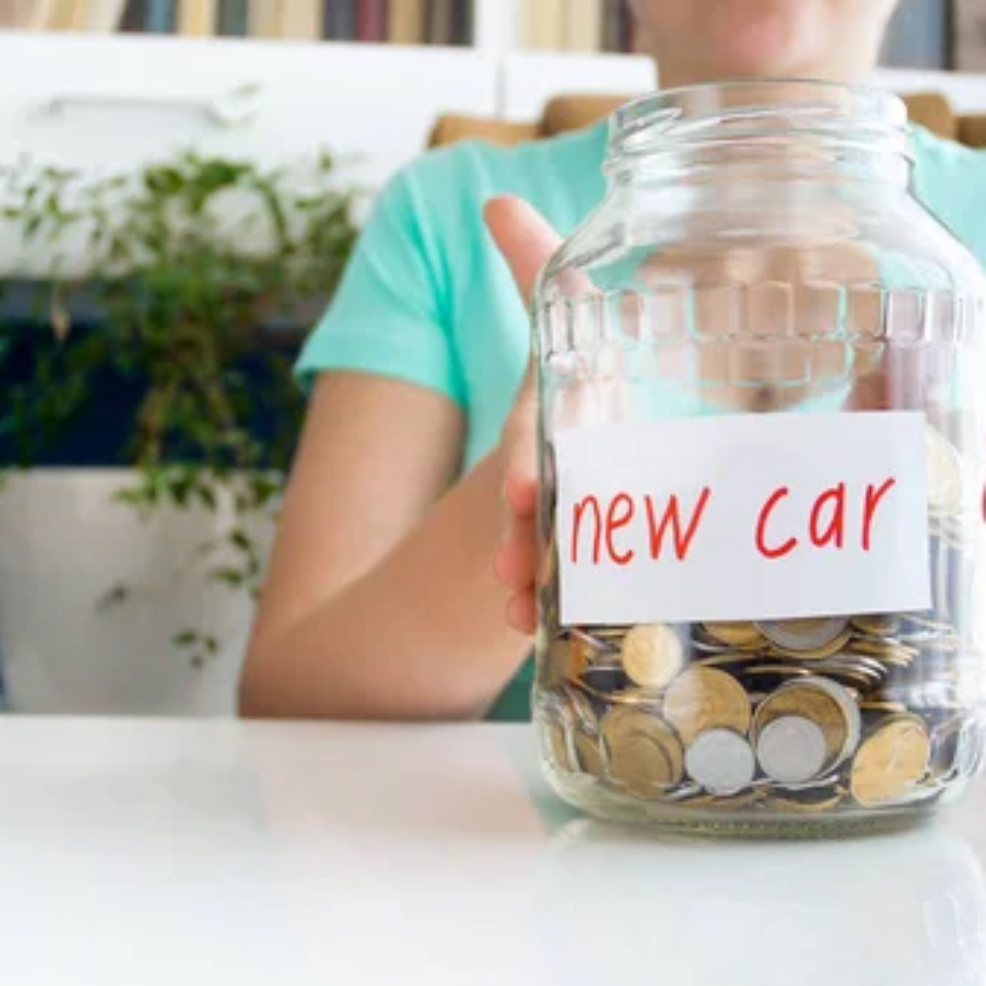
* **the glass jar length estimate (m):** 0.24
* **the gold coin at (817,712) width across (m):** 0.03
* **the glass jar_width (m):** 0.14
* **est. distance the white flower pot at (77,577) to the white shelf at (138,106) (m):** 0.36
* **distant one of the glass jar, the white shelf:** white shelf
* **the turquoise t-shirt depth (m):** 1.33
